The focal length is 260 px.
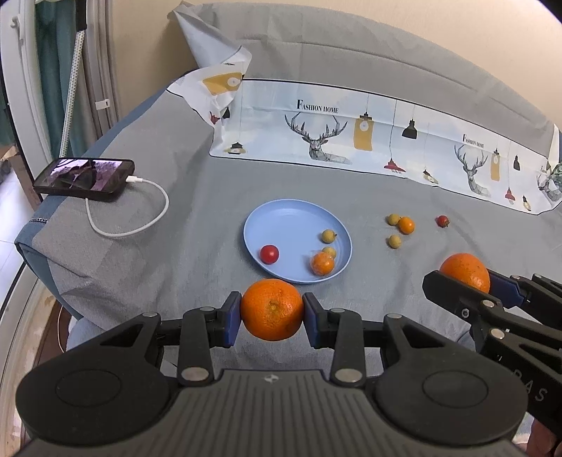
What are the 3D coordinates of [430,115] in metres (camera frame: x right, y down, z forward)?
(0.521, -0.398, 0.689)

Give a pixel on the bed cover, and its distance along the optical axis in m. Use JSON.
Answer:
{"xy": [147, 196], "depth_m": 0.326}

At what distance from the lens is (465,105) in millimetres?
652

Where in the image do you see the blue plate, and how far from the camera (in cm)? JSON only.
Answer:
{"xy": [281, 218], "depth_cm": 51.3}

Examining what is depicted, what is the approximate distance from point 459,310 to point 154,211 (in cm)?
35.4

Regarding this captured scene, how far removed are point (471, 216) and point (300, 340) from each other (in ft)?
2.160

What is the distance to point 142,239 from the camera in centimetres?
30.7

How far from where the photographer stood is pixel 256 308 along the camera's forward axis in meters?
0.129

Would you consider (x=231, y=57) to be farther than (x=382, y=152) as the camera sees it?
No

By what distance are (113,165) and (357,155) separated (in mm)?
663

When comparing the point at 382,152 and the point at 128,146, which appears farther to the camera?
the point at 382,152

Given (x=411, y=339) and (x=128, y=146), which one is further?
(x=128, y=146)

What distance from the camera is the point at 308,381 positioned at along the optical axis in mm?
58

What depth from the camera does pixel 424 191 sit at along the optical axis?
26.35 inches

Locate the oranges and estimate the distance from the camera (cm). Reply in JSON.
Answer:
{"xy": [272, 309], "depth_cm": 12.7}

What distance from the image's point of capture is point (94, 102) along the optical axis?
0.631m

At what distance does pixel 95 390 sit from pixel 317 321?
0.284 ft

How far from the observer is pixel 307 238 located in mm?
489

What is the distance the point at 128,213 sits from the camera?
290mm

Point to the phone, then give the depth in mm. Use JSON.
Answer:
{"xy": [84, 173], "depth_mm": 282}

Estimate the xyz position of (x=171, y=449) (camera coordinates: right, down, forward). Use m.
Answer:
(-0.019, 0.041, 0.034)

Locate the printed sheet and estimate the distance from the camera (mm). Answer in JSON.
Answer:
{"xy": [351, 137], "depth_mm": 757}
